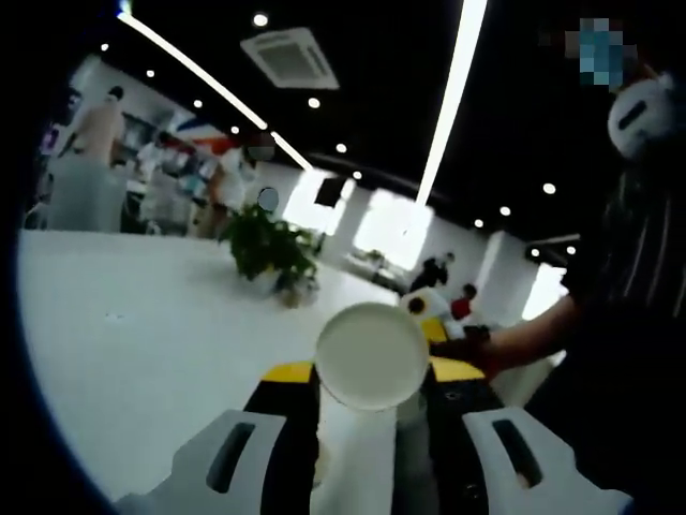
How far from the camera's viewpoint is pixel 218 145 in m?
4.11

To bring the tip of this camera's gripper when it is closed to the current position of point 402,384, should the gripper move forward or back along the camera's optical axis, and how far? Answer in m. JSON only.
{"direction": "back", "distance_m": 0.035}

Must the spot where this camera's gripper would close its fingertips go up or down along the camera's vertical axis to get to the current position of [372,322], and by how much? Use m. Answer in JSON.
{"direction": "up", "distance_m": 0.022}

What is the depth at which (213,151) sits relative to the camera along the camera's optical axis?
4.06 meters

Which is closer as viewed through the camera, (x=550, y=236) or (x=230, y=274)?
(x=230, y=274)

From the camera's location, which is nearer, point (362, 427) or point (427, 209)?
point (362, 427)

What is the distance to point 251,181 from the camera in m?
1.46

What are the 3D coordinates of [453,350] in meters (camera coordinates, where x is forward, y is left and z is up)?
(0.253, -0.108, -0.106)

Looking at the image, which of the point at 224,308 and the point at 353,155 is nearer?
the point at 224,308

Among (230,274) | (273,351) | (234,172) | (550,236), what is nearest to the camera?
(273,351)

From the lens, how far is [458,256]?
16.828 ft

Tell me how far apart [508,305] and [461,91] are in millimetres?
4555

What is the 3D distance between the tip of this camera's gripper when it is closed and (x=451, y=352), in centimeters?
17.7

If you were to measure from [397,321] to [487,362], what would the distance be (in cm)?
26.7

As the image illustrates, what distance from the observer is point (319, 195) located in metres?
2.37

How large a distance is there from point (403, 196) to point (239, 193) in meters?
4.49

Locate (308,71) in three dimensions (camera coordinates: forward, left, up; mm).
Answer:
(1629, 588, 1939)

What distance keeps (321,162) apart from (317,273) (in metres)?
4.58

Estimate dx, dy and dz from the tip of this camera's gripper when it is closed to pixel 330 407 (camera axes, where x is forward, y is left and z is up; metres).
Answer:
(0.253, 0.067, -0.226)

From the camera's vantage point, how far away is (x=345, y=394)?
8.8 centimetres

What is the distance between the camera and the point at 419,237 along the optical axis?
5.22 m

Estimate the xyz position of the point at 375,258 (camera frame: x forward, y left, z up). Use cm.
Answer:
(469.4, -19.0, 12.7)

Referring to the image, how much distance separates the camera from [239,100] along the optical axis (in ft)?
8.60

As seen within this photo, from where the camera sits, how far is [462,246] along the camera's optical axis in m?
5.14

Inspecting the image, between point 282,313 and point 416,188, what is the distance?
4776mm

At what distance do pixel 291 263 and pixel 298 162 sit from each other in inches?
215.81

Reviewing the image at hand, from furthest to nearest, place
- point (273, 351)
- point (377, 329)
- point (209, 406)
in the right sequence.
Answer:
point (273, 351) → point (209, 406) → point (377, 329)
